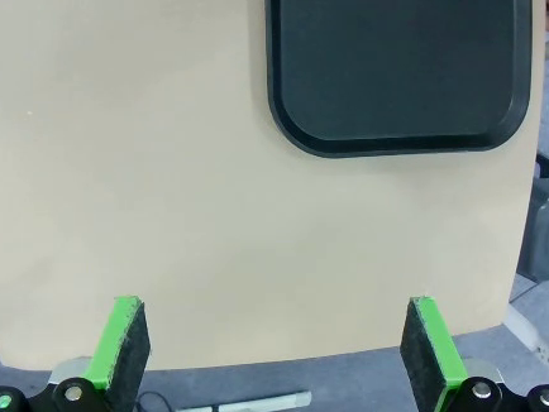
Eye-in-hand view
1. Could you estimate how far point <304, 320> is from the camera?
approximately 46.4 cm
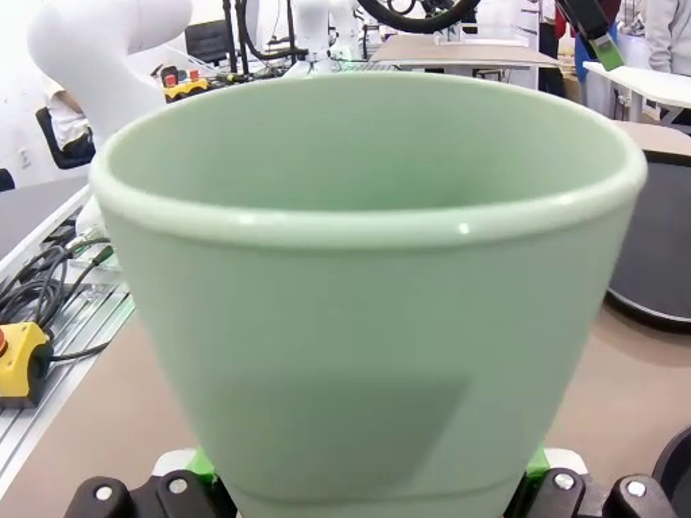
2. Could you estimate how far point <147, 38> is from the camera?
approximately 56.4 cm
